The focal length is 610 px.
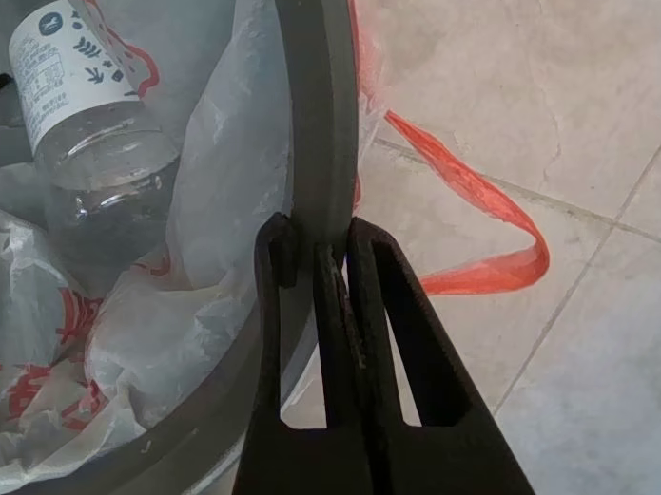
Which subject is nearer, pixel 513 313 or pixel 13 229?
pixel 13 229

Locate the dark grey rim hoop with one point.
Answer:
(313,108)

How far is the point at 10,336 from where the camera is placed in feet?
0.666

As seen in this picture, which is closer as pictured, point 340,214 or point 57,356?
point 340,214

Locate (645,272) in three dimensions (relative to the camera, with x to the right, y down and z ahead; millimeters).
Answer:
(229, 18, 464)

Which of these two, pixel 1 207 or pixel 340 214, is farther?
pixel 1 207

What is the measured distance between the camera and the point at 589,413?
0.522 m

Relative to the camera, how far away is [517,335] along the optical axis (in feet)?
1.585

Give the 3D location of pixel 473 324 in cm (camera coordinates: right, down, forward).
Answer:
(10.7, 5.9, 47.6)

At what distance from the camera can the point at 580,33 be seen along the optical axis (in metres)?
0.384

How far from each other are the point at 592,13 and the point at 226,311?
0.324 metres

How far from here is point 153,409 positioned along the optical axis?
0.162 meters

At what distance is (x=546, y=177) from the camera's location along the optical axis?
0.427m

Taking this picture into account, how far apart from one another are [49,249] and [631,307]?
1.378ft

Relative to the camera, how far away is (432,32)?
1.245 feet

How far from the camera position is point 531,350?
0.491 metres

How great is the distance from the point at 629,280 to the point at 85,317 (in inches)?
15.59

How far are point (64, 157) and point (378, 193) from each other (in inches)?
9.24
